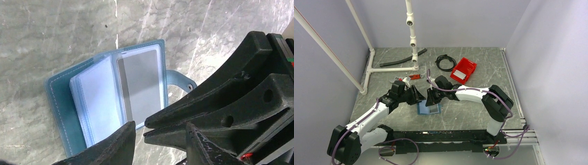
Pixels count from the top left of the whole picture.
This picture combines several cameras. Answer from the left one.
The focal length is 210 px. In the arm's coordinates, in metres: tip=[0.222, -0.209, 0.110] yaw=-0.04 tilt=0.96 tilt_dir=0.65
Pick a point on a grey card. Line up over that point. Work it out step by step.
Grey card: pixel (140, 84)
Spot straight below the gripper: (106, 103)
Offset right in the picture ≈ 0.056 m
Offset up in the picture ≈ 0.004 m
Picture right, in the arm's axes = (cos(yaw), sin(yaw)) = (cos(-0.04), sin(-0.04)) = (0.999, -0.040)
Picture up, in the arm's axes = (-sin(yaw), cos(yaw)) = (0.040, 0.999)
Move = offset right × picture right + offset up × picture up = 0.056 × (0.999, -0.040) + 0.004 × (0.040, 0.999) = (0.056, 0.002) m
New position = tip + move = (0.222, -0.209) + (0.056, 0.002) = (0.278, -0.207) m
Length of the move = √(0.056² + 0.002²) = 0.056 m
Lined up to begin with (within 0.02 m)? 0.056 ≥ 0.02, so no
